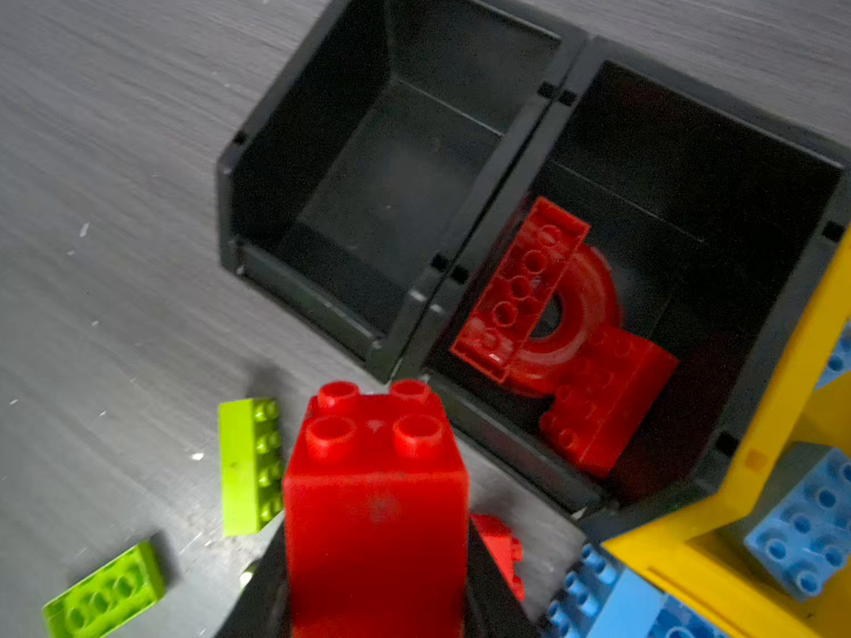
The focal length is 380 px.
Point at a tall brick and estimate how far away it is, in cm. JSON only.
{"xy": [375, 487], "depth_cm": 6.8}
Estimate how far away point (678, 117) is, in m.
0.171
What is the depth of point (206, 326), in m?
0.253
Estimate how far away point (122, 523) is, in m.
0.236
